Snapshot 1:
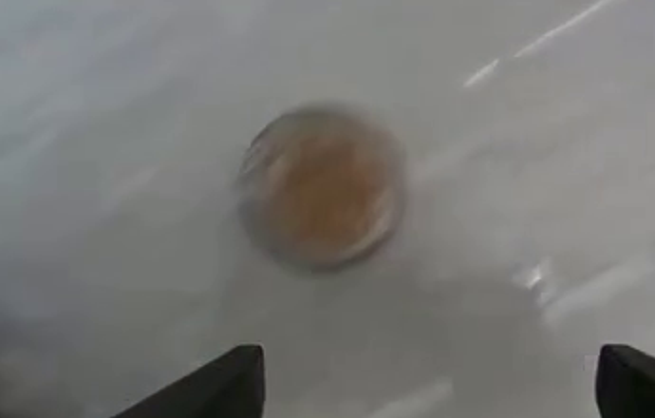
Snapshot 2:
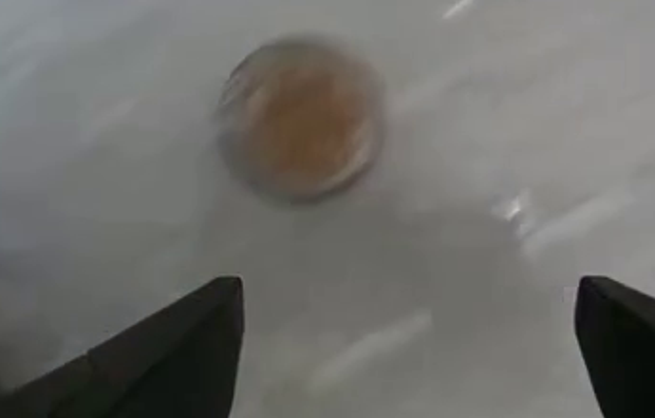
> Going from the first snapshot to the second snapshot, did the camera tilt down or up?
Down
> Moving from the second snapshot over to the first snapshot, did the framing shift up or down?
Up
